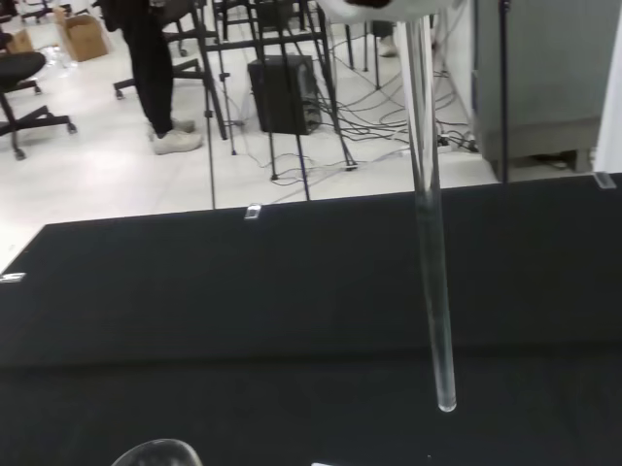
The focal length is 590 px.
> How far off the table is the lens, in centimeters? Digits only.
42.0
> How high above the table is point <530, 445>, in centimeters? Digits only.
0.0
